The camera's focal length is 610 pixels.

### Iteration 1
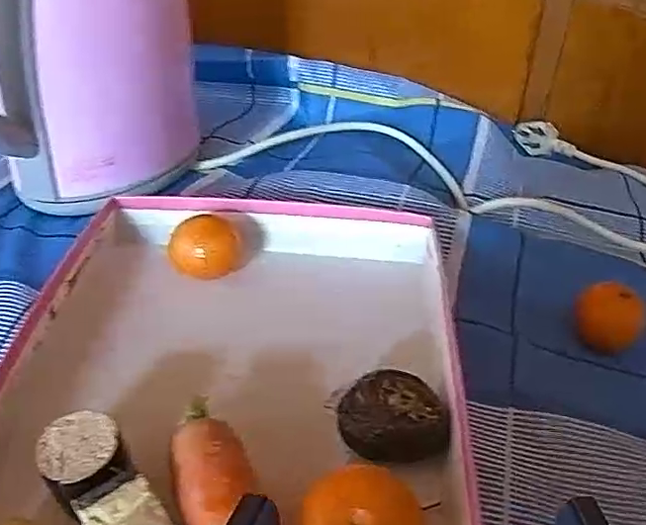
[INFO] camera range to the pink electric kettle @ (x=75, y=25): 314 millimetres.

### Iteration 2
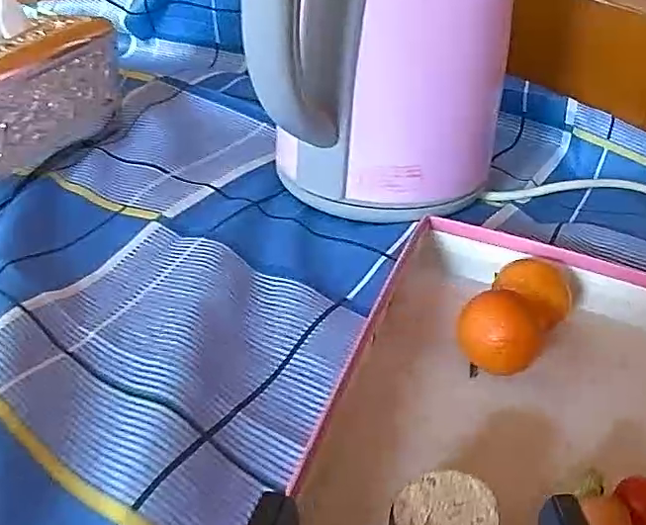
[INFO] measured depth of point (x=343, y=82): 315 millimetres.
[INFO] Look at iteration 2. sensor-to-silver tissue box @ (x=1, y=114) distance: 361 millimetres.
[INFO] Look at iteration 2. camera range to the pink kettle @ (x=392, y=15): 295 millimetres.
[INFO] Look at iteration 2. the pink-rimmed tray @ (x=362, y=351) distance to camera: 237 millimetres.
